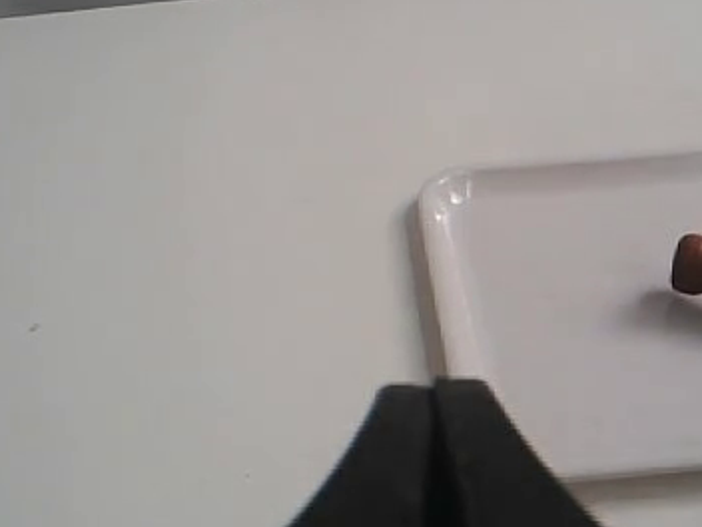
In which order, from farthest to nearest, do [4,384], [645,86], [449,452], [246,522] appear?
[645,86], [4,384], [246,522], [449,452]

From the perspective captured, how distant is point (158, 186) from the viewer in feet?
1.644

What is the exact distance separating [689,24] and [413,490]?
1.670ft

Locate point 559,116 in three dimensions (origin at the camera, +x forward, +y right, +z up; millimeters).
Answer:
(489, 106, 74)

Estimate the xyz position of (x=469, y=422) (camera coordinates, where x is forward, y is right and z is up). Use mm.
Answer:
(104, 13, -17)

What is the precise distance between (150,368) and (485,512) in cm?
33.8

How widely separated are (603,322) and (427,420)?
0.289m

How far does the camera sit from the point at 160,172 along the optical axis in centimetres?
50.9

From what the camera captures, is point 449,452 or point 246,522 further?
point 246,522

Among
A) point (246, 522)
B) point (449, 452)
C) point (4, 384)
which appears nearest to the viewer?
point (449, 452)

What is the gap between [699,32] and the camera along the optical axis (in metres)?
0.532

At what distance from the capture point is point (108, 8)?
2.195ft

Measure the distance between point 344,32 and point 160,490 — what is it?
32.7 centimetres

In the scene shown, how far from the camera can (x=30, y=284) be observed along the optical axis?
1.513 feet

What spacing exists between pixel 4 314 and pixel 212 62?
0.212 m

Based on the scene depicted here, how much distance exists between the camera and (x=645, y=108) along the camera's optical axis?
1.579 ft

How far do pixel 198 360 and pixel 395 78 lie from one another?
216 mm

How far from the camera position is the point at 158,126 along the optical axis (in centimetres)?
54.4

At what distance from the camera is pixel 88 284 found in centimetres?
45.5

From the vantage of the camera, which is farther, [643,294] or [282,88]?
[282,88]

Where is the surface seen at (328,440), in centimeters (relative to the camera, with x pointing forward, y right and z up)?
(36.6, -0.8, -6.5)

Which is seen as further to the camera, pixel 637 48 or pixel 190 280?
pixel 637 48

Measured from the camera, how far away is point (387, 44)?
577 millimetres
